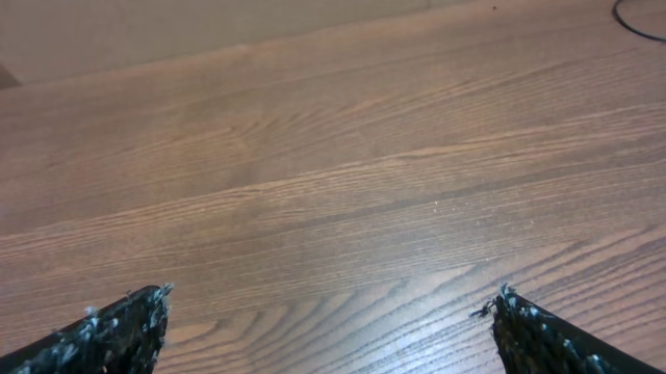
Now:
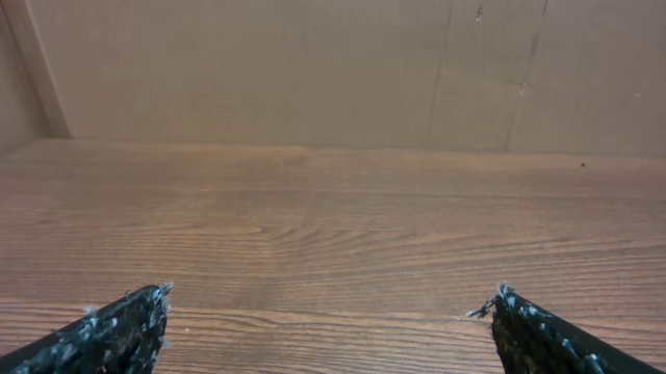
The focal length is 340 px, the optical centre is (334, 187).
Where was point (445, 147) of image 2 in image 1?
[375, 15]
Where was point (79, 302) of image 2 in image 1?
[118, 212]
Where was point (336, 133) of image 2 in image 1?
[272, 23]
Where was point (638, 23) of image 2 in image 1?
out of view
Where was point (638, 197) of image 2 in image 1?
[533, 32]
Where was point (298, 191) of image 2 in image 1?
[252, 89]
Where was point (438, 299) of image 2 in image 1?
[372, 149]
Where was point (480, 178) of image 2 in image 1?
[405, 41]
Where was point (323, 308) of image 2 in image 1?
[292, 173]
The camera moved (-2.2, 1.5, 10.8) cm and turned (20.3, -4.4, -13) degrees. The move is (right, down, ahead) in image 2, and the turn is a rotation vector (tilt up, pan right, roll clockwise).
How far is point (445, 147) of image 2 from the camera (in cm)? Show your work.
Match in image 1: (375, 15)
Lens distortion: small
Corrected for the turn = (375, 15) rotated by (-20.3, 4.4, 13) degrees = (418, 161)
Disparity in x = 418 − 445 = -27 px
Pixels from centre = 418 − 334 = 84 px
Depth = (focal length × move right − pixels from centre × move ahead) / disparity = (340 × (-2.2) − 84 × 10.8) / (-27) = (-748 − 907.2) / (-27) = -1655.2 / (-27) = 61.3 cm
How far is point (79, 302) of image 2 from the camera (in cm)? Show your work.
Match in image 1: (118, 212)
Lens distortion: small
Corrected for the turn = (118, 212) rotated by (-20.3, 4.4, 13) degrees = (127, 287)
Disparity in x = 127 − 79 = 48 px
Pixels from centre = 127 − 334 = -207 px
Depth = (focal length × move right − pixels from centre × move ahead) / disparity = (340 × (-2.2) − (-207) × 10.8) / 48 = (-748 − (-2235.6)) / 48 = 1487.6 / 48 = 31.0 cm
